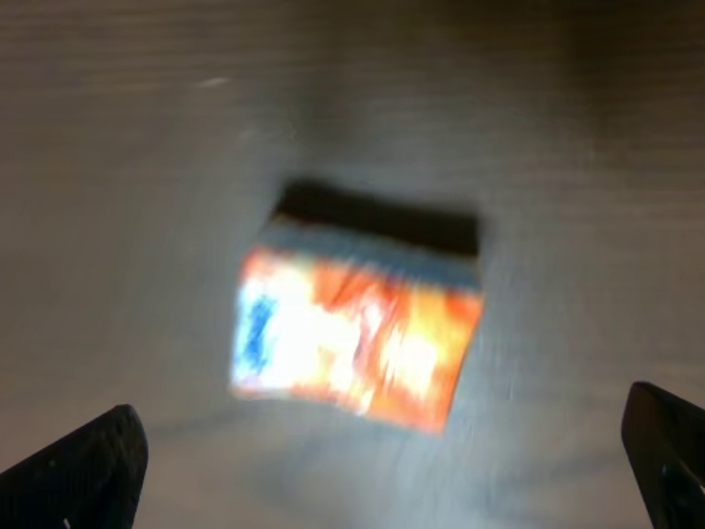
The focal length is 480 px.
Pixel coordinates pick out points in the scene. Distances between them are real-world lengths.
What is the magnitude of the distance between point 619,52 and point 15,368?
9.90 inches

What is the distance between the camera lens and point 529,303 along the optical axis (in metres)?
0.161

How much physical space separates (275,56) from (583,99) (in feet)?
0.299

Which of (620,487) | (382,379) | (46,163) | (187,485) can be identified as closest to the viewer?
(382,379)

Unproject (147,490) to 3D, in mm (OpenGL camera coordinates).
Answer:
(-95, -105, -225)

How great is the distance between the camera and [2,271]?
186 mm

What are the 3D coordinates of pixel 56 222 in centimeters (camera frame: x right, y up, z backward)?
(-10.6, 1.5, -17.4)

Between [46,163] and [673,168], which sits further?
[46,163]

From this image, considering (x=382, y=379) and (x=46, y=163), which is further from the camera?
(x=46, y=163)

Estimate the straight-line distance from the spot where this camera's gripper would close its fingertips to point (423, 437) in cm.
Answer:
10.5

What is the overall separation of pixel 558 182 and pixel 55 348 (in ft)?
0.662

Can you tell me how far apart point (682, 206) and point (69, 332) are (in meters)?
0.225

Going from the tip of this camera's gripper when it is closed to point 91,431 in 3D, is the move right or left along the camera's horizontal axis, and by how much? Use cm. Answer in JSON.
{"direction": "left", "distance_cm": 4.8}

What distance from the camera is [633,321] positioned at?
0.158m

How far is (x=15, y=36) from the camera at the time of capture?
5.89 inches

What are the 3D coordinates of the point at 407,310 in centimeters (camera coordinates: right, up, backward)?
(1.5, -1.2, -12.8)

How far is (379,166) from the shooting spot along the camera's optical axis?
15.0 centimetres

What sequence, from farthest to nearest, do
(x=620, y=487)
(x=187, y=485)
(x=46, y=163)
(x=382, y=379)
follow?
(x=187, y=485)
(x=620, y=487)
(x=46, y=163)
(x=382, y=379)

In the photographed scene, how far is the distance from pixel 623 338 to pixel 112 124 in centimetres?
18.6

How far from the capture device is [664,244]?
0.147m

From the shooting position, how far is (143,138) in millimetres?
157

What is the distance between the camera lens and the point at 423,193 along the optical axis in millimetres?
152

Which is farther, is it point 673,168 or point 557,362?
point 557,362

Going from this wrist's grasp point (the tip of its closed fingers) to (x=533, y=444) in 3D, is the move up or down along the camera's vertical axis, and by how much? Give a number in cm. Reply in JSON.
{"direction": "down", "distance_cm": 3.6}

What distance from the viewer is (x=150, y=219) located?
169 millimetres

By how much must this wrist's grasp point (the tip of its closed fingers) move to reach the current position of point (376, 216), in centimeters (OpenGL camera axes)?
(0.5, 5.0, -6.2)

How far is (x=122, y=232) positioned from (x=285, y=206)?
0.061 meters
